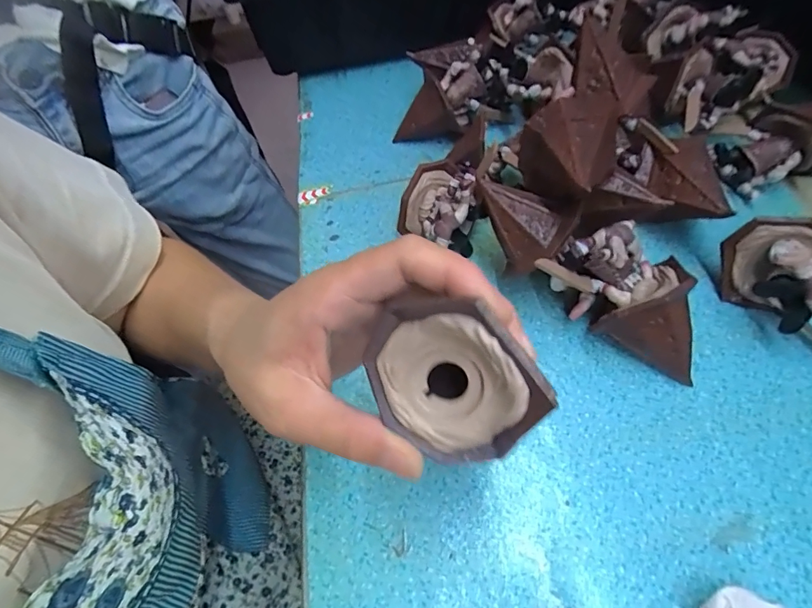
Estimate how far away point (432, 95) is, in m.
0.38
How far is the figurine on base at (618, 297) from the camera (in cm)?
27.3
